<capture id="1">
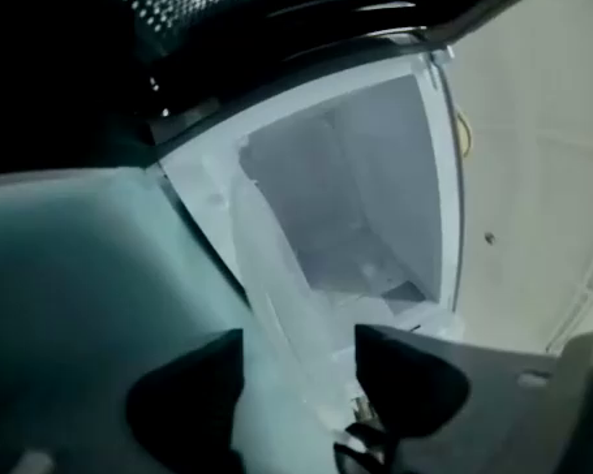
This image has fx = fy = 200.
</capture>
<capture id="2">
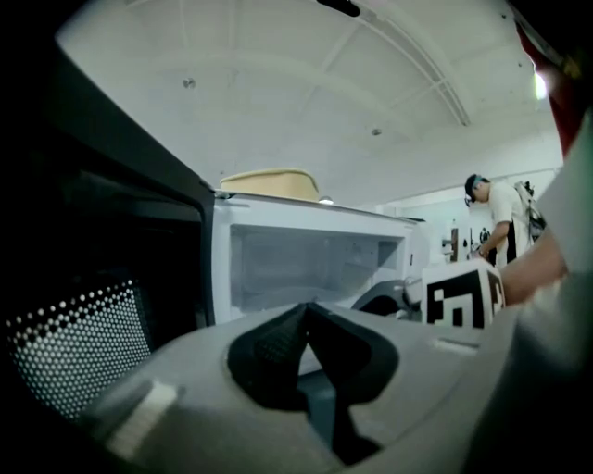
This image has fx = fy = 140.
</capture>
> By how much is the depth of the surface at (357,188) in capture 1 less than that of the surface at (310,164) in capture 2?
352.7 cm
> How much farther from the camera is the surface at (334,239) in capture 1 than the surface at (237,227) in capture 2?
34.4 cm
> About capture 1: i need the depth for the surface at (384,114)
18.5 cm
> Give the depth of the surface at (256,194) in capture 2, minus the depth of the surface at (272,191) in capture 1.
-28.5 cm
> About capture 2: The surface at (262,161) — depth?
371.4 cm
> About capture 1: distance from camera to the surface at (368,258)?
38.4 cm
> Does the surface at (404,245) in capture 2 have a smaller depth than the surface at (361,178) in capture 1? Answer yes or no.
Yes
